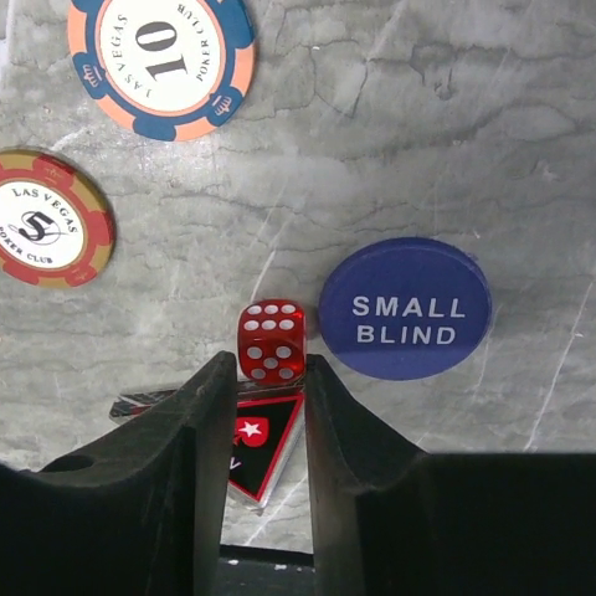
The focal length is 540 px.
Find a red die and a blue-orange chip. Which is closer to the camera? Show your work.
Red die: pixel (270, 342), depth ≈ 14.6 cm
Blue-orange chip: pixel (160, 50), depth ≈ 11.5 cm
Depths: 11.5 < 14.6
Closer to the camera: blue-orange chip
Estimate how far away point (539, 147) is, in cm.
12.3
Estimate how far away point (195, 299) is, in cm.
15.6
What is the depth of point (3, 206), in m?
0.14
